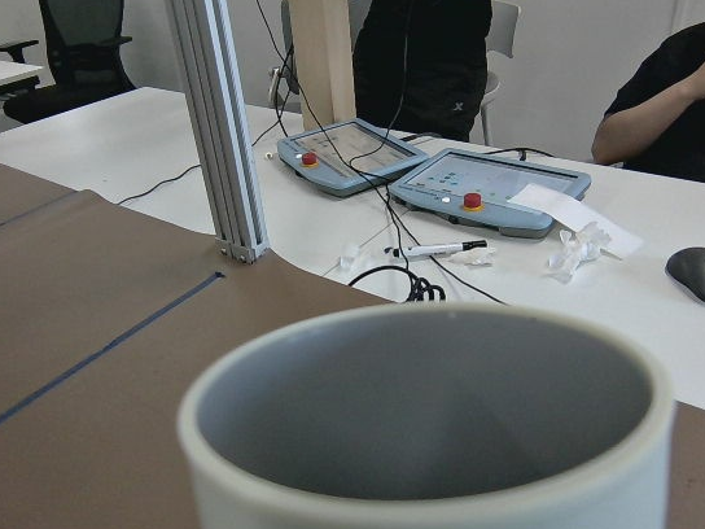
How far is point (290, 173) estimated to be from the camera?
1.230 metres

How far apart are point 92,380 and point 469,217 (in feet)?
1.988

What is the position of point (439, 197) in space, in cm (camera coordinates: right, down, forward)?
(14.8, -11.3, 101.2)

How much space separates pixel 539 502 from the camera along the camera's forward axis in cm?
7.4

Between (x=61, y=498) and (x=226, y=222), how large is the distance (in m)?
0.351

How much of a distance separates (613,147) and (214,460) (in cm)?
143.1

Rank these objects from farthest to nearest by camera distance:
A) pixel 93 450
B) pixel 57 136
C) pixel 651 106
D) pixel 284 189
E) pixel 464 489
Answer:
pixel 57 136
pixel 651 106
pixel 284 189
pixel 93 450
pixel 464 489

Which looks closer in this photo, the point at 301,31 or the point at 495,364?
the point at 495,364

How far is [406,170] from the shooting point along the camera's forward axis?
1.135m

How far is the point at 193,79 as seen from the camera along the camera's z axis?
2.055 ft

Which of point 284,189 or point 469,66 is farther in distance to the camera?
point 469,66

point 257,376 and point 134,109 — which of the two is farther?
point 134,109

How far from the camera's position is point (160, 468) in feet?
1.583

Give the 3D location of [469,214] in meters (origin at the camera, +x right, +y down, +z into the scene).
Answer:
(0.188, -0.080, 0.959)

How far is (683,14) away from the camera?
6.532 ft

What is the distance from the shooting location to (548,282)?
830mm

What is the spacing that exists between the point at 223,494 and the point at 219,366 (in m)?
0.048

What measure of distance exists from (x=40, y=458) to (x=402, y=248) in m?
0.580

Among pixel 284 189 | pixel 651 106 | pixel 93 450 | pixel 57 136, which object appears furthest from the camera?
pixel 57 136

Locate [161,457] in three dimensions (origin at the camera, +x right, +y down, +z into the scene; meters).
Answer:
(-0.157, 0.158, 0.493)

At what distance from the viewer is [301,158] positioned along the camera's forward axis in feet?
3.903

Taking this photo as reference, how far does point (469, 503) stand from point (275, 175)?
118.9 cm

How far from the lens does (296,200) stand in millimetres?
1121
